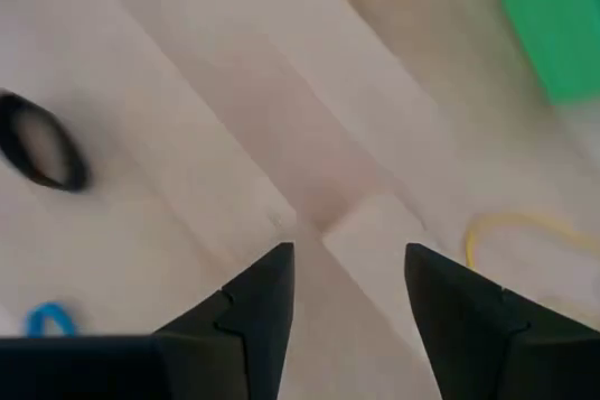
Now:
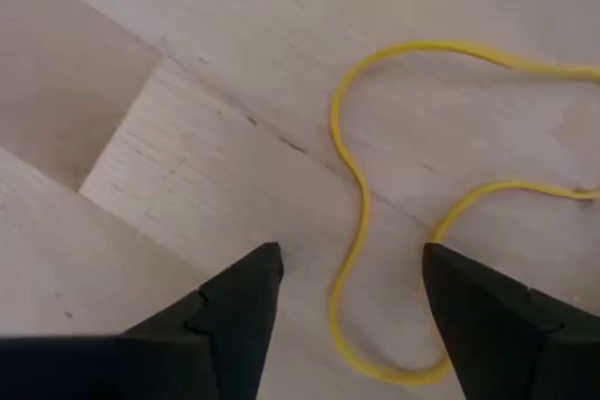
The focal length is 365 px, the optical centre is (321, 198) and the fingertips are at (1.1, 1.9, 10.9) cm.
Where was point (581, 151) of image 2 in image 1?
out of view
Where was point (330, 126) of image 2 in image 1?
[466, 243]
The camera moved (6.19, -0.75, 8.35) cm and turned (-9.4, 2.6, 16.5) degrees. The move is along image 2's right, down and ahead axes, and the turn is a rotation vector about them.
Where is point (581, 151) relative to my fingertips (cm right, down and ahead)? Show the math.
In image 1: out of view, so can't triangulate
Depth by eye ≈ 11.3 cm
Right of the camera = (x - centre x) × depth / focal length = (581 - 321) × 11.3 / 365 = 8.0 cm
Down from the camera = (y - centre y) × depth / focal length = (151 - 198) × 11.3 / 365 = -1.5 cm
From the fingertips = (right, down, depth) - fingertips = (8.0, -1.5, 11.3) - (1.1, 1.9, 10.9) = (6.9, -3.4, 0.4) cm
Would closing now pinch that exact spot? no
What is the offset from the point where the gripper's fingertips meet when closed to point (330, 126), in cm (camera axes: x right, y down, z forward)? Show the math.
In image 1: (466, 243)
Lens distortion: small
Corrected for the turn = (466, 243) rotated by (9.4, -2.6, -16.5) degrees = (446, 143)
Parallax in x = 446 - 330 = 116 px
Pixels from centre = 446 - 321 = 125 px
Depth = (focal length × move right - pixels from centre × move ahead) / parallax = (365 × 6.19 - 125 × 8.35) / 116 = (2259.35 - 1043.75) / 116 = 1215.6 / 116 = 10.5 cm
Right of the camera = (x - centre x) × depth / focal length = (330 - 321) × 10.5 / 365 = 0.3 cm
Down from the camera = (y - centre y) × depth / focal length = (126 - 198) × 10.5 / 365 = -2.1 cm
From the fingertips = (right, down, depth) - fingertips = (0.3, -2.1, 10.5) - (1.1, 1.9, 10.9) = (-0.8, -4.0, -0.4) cm
Would closing now pinch that exact spot? no
